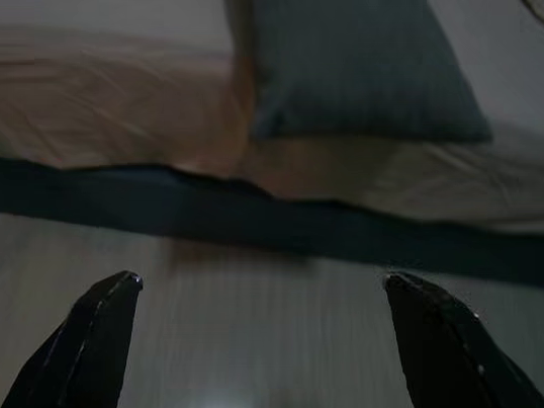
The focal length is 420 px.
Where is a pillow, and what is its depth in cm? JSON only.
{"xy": [348, 66], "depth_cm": 41.4}
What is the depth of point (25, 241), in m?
0.85
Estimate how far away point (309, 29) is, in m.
0.43
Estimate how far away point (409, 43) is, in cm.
44.8
